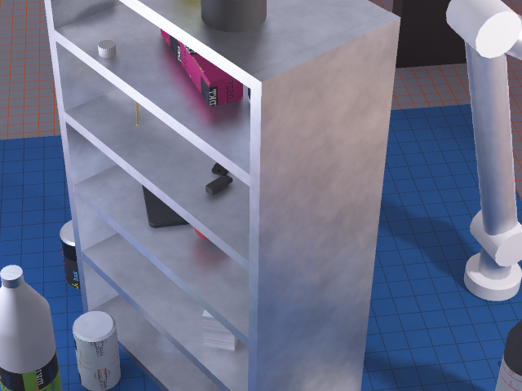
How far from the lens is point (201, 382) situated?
1.747 meters

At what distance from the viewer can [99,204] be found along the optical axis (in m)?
1.654

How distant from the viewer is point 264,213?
1299mm

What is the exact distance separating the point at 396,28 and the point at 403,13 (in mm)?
2666

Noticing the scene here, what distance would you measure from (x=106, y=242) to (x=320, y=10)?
661mm

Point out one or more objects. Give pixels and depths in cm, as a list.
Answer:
- plug (218,185): 145.7 cm
- can (97,350): 168.7 cm

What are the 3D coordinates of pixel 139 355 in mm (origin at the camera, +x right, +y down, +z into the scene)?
(-196, 259, 1789)

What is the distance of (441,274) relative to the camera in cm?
197.0

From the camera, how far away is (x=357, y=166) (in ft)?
4.533

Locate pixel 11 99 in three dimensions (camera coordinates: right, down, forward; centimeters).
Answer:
(-86.8, -33.4, 385.7)

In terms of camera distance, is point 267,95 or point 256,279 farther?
point 256,279

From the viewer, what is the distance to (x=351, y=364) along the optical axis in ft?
5.374

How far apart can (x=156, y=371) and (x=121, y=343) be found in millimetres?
84

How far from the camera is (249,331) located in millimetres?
1436

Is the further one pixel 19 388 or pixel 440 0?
pixel 440 0

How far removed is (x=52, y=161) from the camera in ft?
7.243

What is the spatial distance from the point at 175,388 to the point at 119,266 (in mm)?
211
